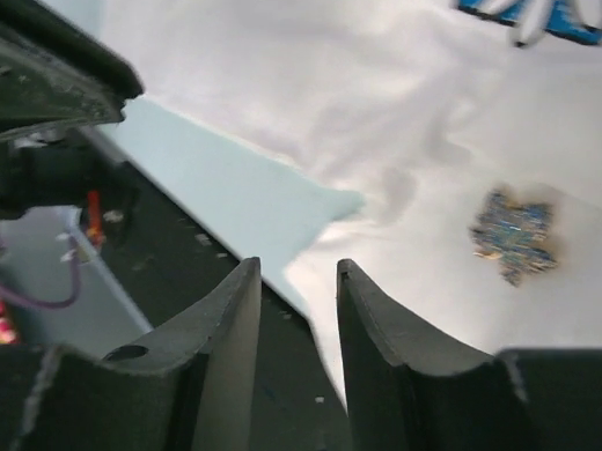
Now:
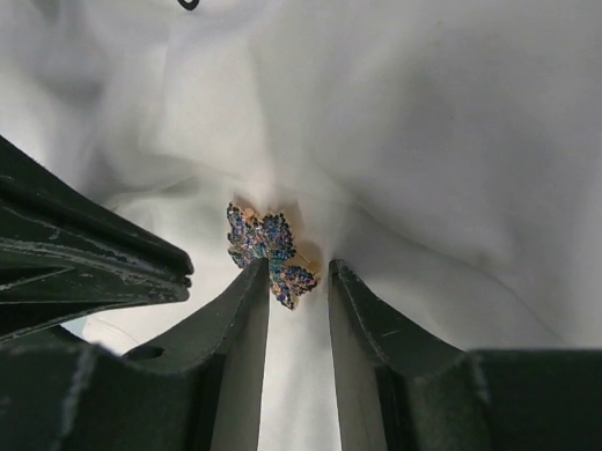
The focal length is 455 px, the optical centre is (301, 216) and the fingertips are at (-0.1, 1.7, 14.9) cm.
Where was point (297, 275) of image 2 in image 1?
[537, 256]
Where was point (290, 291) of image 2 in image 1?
[519, 269]
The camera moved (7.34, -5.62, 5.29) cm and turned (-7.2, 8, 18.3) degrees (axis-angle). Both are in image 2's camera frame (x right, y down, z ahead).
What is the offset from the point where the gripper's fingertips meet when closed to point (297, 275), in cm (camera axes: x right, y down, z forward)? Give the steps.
In image 1: (537, 256)
Lens distortion: small
With the camera's turn undone = (537, 256) rotated by (7.2, -8, -18.3) degrees = (455, 137)
Disparity in x = 455 - 297 = 158 px
Pixels from centre = 455 - 301 = 154 px
Depth = (focal length * move right - pixels from centre * move ahead) / disparity = (455 * 7.34 - 154 * 5.29) / 158 = (3339.7 - 814.66) / 158 = 2525.04 / 158 = 16.0 cm
Right of the camera = (x - centre x) * depth / focal length = (297 - 301) * 16.0 / 455 = -0.1 cm
Down from the camera = (y - centre y) * depth / focal length = (275 - 216) * 16.0 / 455 = 2.1 cm
Offset = (right, down, depth) - fingertips = (-0.1, 2.1, 16.0) - (-0.1, 1.7, 14.9) = (0.0, 0.4, 1.1) cm
Between the fingers? yes
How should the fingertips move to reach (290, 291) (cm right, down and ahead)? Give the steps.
In image 1: (519, 269)
Lens distortion: small
With the camera's turn undone = (519, 269) rotated by (7.2, -8, -18.3) degrees = (443, 154)
Disparity in x = 443 - 290 = 153 px
Pixels from centre = 443 - 301 = 142 px
Depth = (focal length * move right - pixels from centre * move ahead) / disparity = (455 * 7.34 - 142 * 5.29) / 153 = (3339.7 - 751.18) / 153 = 2588.52 / 153 = 16.9 cm
Right of the camera = (x - centre x) * depth / focal length = (290 - 301) * 16.9 / 455 = -0.4 cm
Down from the camera = (y - centre y) * depth / focal length = (291 - 216) * 16.9 / 455 = 2.8 cm
Offset = (right, down, depth) - fingertips = (-0.4, 2.8, 16.9) - (-0.1, 1.7, 14.9) = (-0.3, 1.1, 2.0) cm
Between the fingers? no
